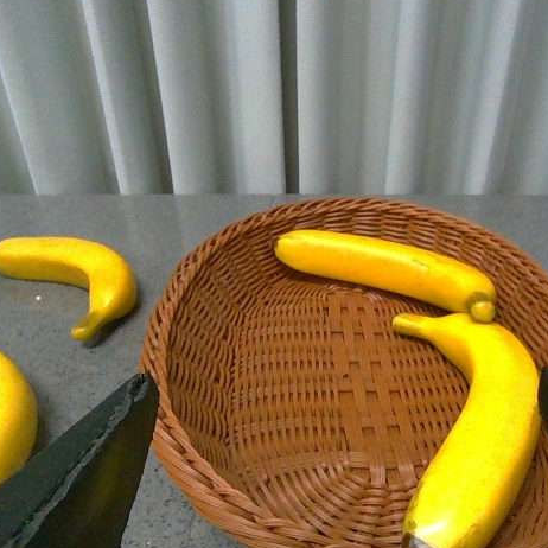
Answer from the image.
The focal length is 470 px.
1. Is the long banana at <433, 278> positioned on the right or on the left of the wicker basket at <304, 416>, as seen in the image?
Right
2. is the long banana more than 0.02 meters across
Yes
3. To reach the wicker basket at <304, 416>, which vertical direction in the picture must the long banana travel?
Down
